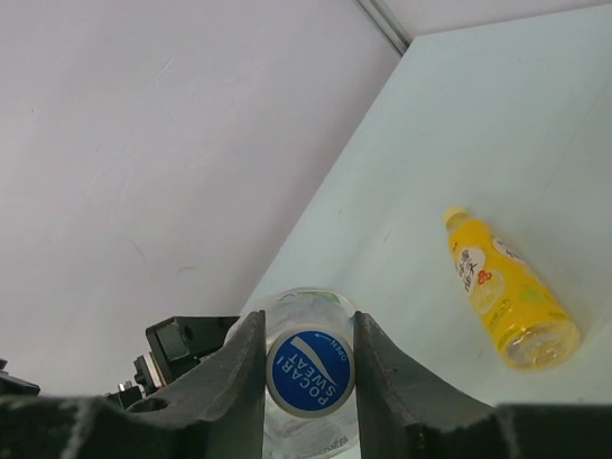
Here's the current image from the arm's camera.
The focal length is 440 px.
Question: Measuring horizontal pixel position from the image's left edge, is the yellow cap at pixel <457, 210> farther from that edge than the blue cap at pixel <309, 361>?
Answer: yes

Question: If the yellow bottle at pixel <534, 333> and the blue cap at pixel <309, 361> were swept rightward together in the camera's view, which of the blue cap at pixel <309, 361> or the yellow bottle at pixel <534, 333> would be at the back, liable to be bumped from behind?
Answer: the blue cap

